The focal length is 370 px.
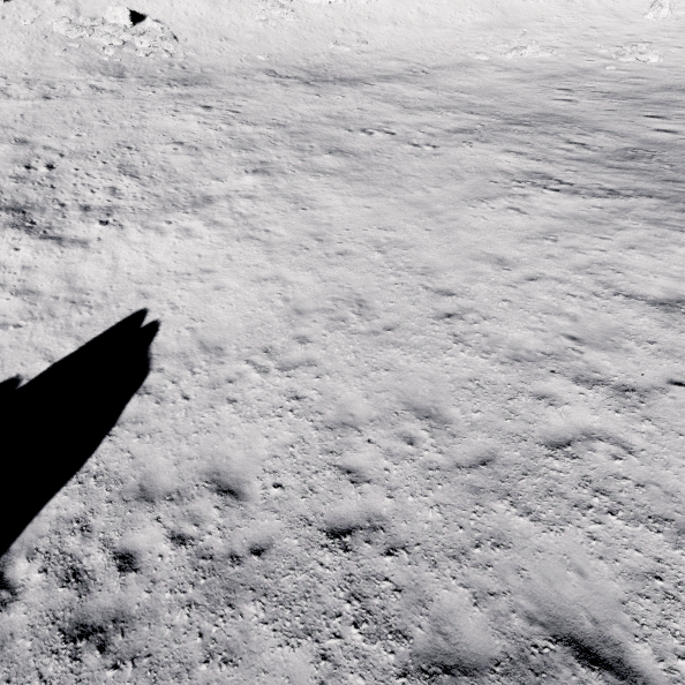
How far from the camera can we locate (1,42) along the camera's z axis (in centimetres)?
3045

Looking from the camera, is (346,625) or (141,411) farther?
(141,411)

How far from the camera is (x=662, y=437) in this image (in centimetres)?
646

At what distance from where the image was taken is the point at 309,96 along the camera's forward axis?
25246 millimetres

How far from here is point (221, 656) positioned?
4.99 metres

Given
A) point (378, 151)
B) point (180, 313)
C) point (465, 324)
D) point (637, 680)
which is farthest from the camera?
point (378, 151)

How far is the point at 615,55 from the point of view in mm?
29898

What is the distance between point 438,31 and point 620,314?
39.3 meters

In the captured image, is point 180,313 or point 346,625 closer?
point 346,625

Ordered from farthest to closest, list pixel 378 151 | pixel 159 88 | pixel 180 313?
pixel 159 88 → pixel 378 151 → pixel 180 313

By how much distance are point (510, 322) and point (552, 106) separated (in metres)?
20.8

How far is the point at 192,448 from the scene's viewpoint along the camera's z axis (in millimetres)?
7743

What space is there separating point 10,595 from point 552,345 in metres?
11.4

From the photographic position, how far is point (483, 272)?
10805mm

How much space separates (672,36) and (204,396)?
1814 inches

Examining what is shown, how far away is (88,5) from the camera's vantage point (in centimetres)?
3443

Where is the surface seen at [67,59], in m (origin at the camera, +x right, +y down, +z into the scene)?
(-22.32, -22.90, 30.19)

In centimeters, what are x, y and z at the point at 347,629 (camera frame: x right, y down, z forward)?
(7, 399, 503)

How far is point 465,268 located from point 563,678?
9.24 metres

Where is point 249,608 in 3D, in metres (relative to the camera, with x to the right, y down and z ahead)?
(-1.39, 3.99, 5.40)

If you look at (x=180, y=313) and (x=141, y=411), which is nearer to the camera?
(x=141, y=411)

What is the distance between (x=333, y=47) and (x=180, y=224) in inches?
1199

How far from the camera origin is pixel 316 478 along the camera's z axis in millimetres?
6903
